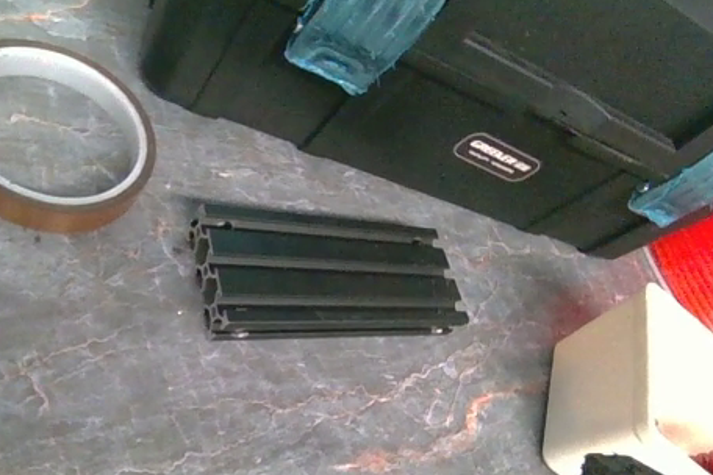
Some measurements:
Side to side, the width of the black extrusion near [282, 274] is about 6 cm.
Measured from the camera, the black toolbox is 29 cm away.
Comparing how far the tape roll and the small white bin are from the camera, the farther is the small white bin.
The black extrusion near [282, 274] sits 29 cm from the camera.
